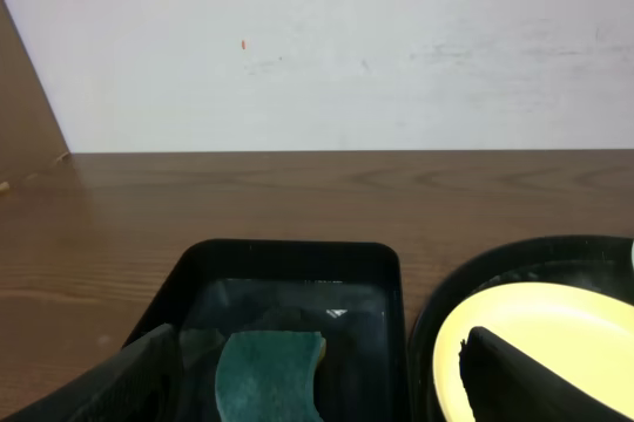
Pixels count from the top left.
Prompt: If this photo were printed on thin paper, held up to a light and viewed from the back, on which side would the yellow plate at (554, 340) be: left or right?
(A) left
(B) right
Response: (A) left

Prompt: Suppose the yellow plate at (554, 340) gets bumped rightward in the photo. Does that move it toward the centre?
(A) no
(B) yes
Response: (A) no

